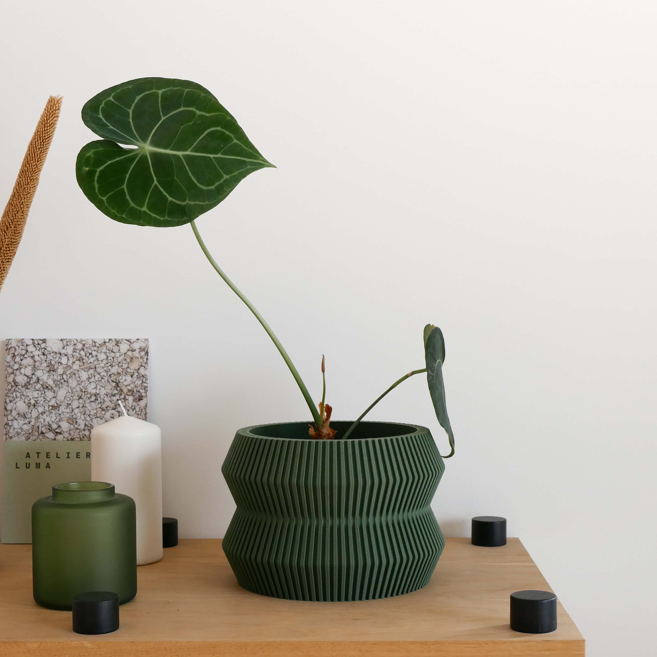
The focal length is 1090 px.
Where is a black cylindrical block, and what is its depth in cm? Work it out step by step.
Location: (96, 612)
Edge pixels: (73, 619), (118, 606)
Size in the image = √((118 - 73)² + (619 - 606)²) = 47 px
True size ≈ 3.9 cm
Distance from the camera = focal length × true size / size in the image = 1090 × 3.9 / 47 = 90.4 cm
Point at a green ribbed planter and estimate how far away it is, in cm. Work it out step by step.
Location: (334, 510)
Edge pixels: (235, 512), (430, 508)
Size in the image = √((430 - 235)² + (512 - 508)²) = 195 px
True size ≈ 17.6 cm
Distance from the camera = focal length × true size / size in the image = 1090 × 17.6 / 195 = 98.4 cm
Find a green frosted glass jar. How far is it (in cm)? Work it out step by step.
Location: (83, 543)
Edge pixels: (66, 607), (99, 481)
Size in the image = √((99 - 66)² + (607 - 481)²) = 130 px
True size ≈ 11.5 cm
Distance from the camera = focal length × true size / size in the image = 1090 × 11.5 / 130 = 96.4 cm
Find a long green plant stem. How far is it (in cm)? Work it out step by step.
Location: (264, 326)
Edge pixels: (191, 223), (321, 424)
Size in the image = √((321 - 191)² + (424 - 223)²) = 239 px
True size ≈ 22.7 cm
Distance from the camera = focal length × true size / size in the image = 1090 × 22.7 / 239 = 103.5 cm
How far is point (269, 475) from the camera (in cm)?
98.0
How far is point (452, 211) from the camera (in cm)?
121.9
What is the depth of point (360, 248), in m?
1.222
